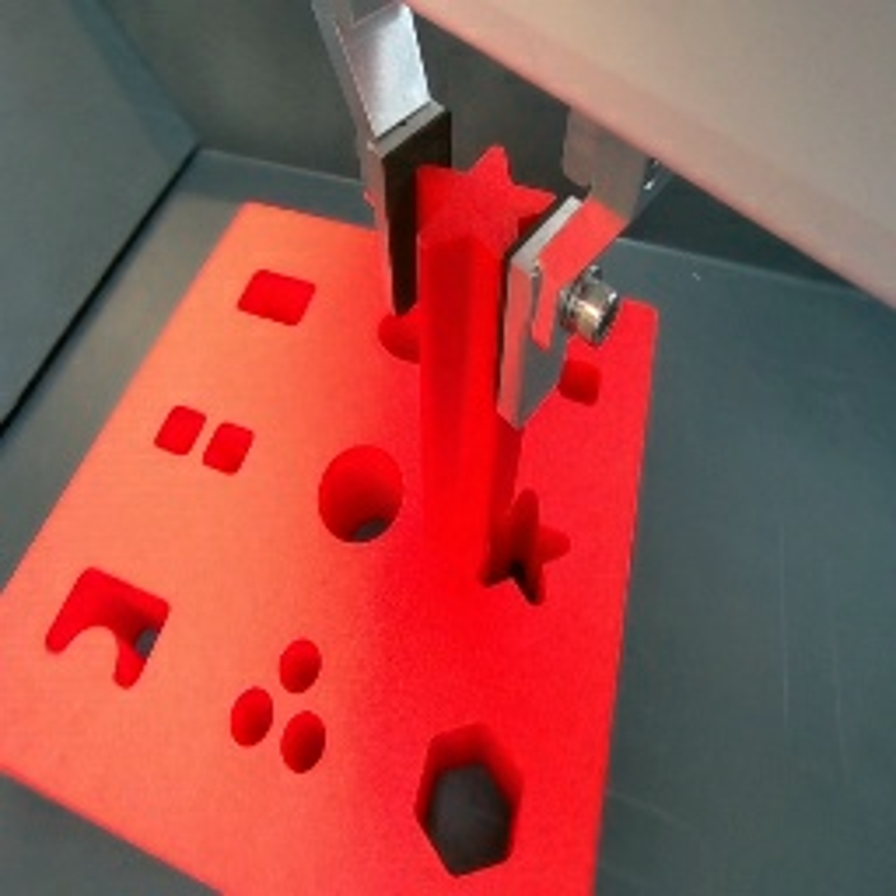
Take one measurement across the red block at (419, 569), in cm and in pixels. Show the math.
Real size ≈ 23.1 cm
Edges: (45, 526), (626, 593)
Size in pixels = √((626 − 45)² + (593 − 526)²) = 585 px
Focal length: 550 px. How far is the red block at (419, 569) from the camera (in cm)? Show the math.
Distance = focal length × real size ÷ size in pixels = 550 × 23.1 ÷ 585 = 21.7 cm
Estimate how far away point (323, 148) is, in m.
0.384
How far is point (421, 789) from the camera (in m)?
0.185
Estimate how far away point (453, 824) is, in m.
0.212
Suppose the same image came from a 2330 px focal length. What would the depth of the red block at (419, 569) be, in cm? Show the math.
Distance = focal length × real size ÷ size in pixels = 2330 × 23.1 ÷ 585 = 92.0 cm
